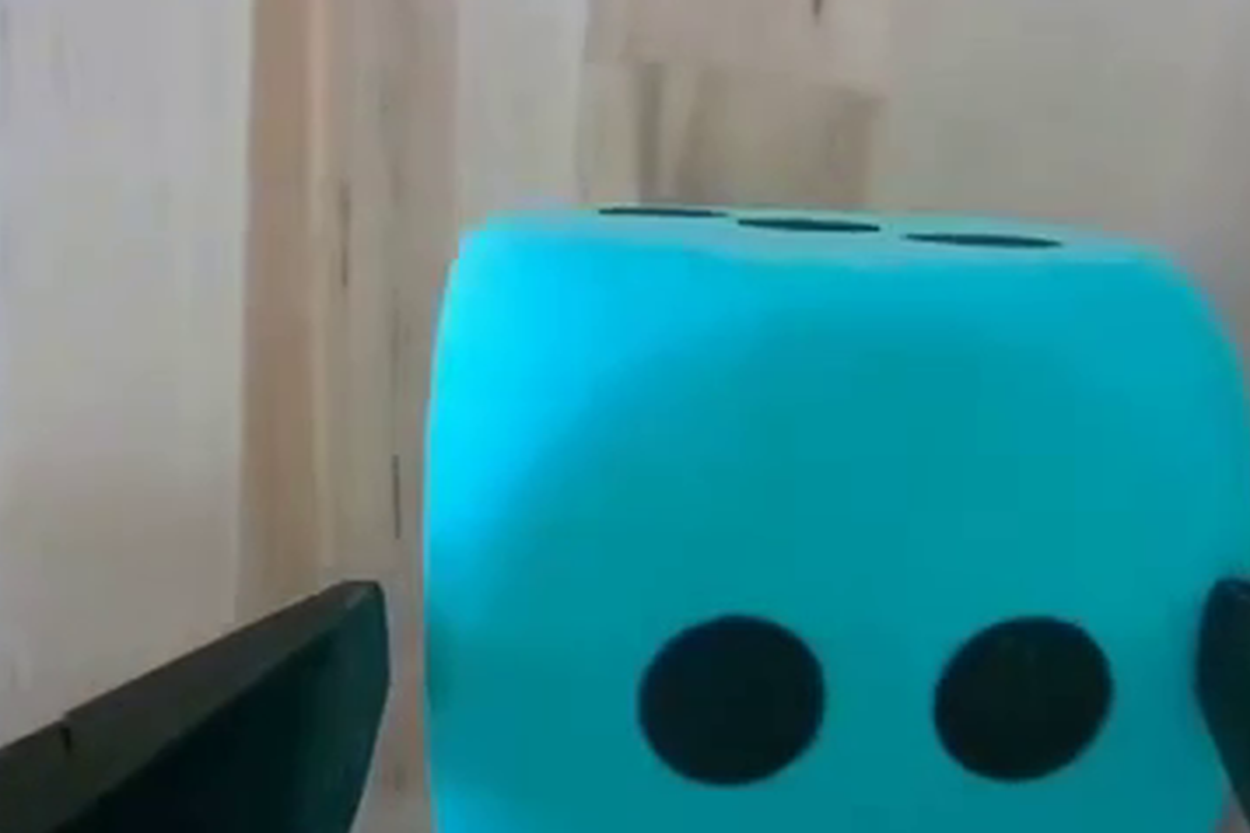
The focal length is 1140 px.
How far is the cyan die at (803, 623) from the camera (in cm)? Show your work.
True size: about 6.9 cm
Edges: (428, 623), (1195, 623)
Apparent size = 1195 - 428 = 767 px
Distance = focal length * true size / apparent size = 1140 * 6.9 / 767 = 10.3 cm
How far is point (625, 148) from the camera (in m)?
0.160
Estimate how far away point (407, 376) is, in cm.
16.6
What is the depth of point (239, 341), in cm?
16.3
